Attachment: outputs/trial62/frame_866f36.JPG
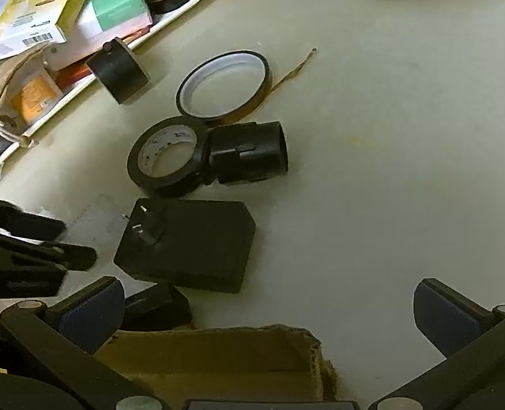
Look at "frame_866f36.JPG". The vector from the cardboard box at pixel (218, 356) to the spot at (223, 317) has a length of 62 millimetres.
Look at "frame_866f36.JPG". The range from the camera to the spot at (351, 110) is 336 millimetres.
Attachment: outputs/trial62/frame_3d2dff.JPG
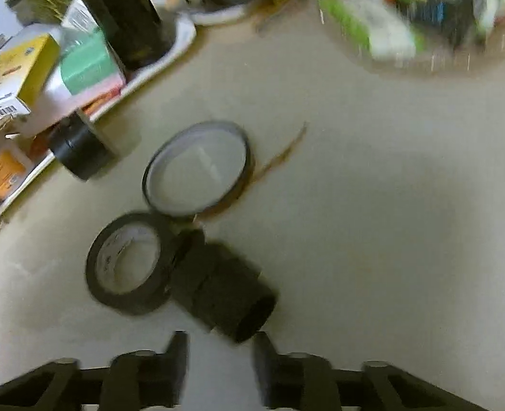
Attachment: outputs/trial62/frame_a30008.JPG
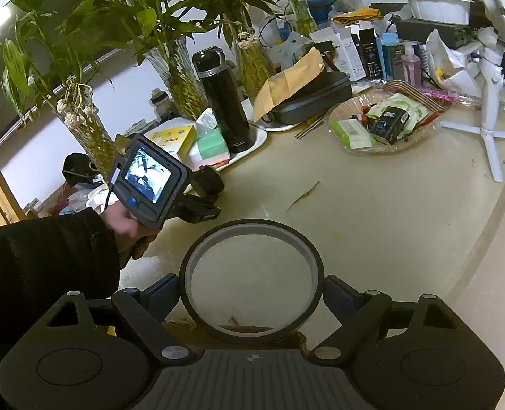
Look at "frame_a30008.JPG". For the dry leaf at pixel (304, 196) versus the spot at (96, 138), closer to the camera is the dry leaf at pixel (304, 196).
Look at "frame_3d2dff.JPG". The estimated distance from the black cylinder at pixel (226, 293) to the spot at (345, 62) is 238 millimetres.
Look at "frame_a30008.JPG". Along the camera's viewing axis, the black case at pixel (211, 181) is 450 millimetres out.
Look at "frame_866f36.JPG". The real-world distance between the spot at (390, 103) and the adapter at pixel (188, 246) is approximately 188 millimetres.
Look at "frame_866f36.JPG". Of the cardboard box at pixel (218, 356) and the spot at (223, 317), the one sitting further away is the spot at (223, 317).
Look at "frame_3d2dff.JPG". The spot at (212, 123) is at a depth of 290 millimetres.
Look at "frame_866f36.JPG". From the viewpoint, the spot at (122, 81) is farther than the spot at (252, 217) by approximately 110 millimetres.
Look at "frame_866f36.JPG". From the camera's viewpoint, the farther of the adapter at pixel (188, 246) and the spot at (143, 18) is the spot at (143, 18).
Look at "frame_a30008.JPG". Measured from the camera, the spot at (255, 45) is 510 millimetres away.
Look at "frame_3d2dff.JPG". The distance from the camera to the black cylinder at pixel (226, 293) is 180 millimetres.
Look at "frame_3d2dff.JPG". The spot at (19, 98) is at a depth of 285 millimetres.
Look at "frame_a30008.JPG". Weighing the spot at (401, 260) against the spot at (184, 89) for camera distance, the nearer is the spot at (401, 260).
